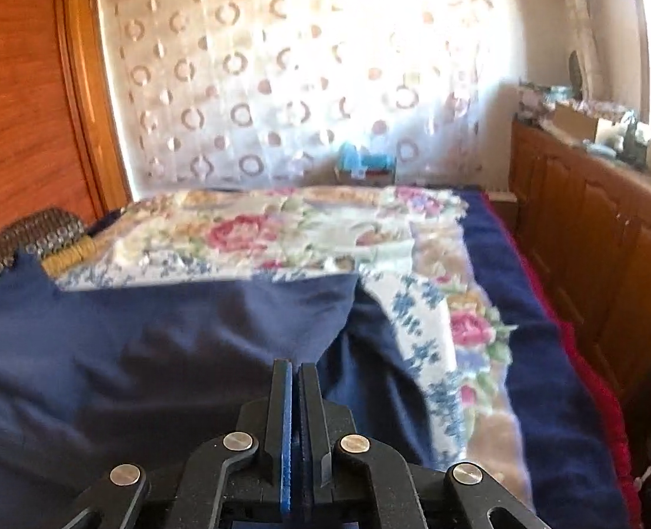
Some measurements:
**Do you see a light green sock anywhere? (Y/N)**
N

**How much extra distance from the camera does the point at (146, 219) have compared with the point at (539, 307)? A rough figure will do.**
~2 feet

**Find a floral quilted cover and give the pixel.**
(301, 233)

